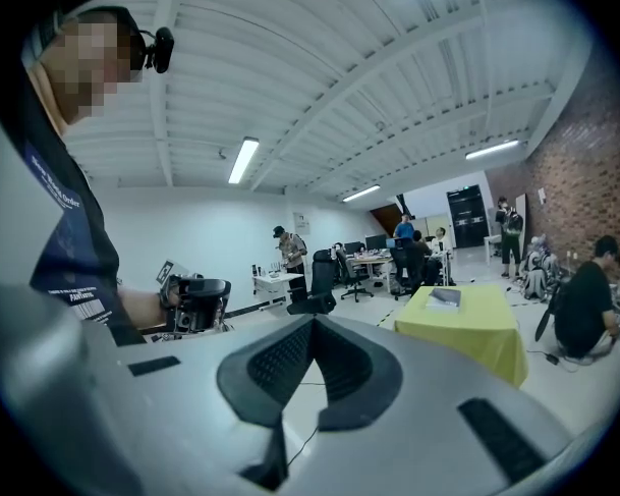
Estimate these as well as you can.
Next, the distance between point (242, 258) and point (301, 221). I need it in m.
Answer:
roughly 1.77 m
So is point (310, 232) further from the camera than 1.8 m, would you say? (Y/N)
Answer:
Y
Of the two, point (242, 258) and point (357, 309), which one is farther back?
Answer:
point (242, 258)
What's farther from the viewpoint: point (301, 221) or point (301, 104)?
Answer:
point (301, 221)
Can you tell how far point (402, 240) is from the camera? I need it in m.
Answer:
roughly 2.30 m
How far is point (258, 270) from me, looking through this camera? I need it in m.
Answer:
roughly 3.23 m
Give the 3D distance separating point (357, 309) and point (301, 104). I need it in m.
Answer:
roughly 3.26 m
